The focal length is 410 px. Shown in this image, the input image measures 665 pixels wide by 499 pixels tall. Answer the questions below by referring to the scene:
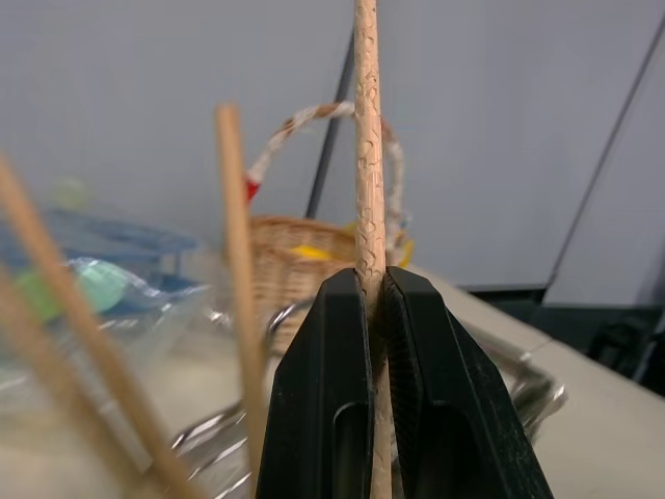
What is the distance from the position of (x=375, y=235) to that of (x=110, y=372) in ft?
0.307

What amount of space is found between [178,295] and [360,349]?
285 millimetres

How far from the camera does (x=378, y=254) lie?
0.094 meters

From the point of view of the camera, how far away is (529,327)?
0.683 meters

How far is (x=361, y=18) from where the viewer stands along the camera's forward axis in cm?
11.0

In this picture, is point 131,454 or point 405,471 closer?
point 405,471

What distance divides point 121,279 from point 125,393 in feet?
0.647

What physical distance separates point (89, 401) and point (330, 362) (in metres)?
0.136

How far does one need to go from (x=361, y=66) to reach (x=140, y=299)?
0.817 ft

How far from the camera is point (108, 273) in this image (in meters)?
0.292

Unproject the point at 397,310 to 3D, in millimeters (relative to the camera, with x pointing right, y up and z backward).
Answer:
(12, -11, -77)

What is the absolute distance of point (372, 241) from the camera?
0.309 ft

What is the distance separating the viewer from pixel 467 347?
6.8 cm

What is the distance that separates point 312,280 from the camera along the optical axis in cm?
39.2

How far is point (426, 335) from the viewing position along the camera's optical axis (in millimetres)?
69

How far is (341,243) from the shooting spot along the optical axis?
0.553m

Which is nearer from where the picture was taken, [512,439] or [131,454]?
[512,439]

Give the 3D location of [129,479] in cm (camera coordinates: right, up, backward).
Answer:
(-7.0, -7.8, -13.8)

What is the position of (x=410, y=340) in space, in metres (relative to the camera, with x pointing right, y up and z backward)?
(0.013, -0.015, -0.068)

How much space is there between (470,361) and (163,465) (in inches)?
3.77
